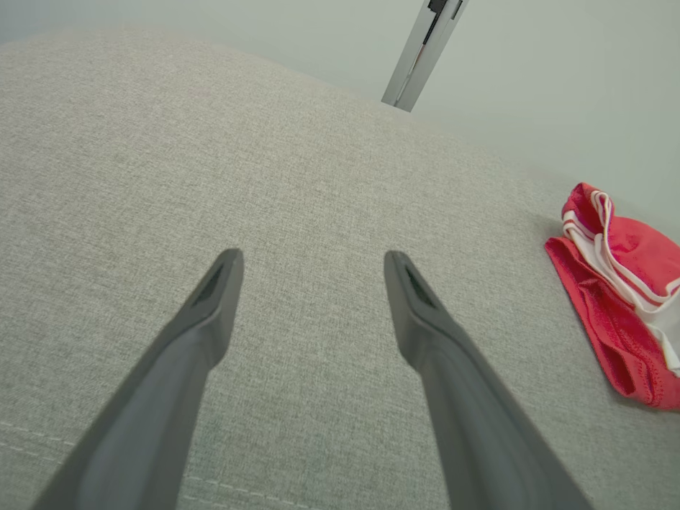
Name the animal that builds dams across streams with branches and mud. The beaver
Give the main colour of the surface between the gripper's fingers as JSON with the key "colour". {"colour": "grey"}
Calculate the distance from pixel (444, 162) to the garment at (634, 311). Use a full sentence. The segment joining pixel (444, 162) and the garment at (634, 311) has a length of 0.197 meters.
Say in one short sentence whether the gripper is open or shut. The gripper is open, with its two fingers apart.
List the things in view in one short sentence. A bundle of red and white fabric, a grey fabric-covered surface, a metal post and two gripper fingers are in view.
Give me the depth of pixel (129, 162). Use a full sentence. Pixel (129, 162) has a depth from the camera of 0.210 meters.
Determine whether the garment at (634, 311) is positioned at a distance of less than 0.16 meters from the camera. No
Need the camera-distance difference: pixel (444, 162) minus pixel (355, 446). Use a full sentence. Pixel (444, 162) is farther from the camera than pixel (355, 446) by 0.201 meters.
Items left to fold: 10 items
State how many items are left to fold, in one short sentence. There are 10 items left to fold.
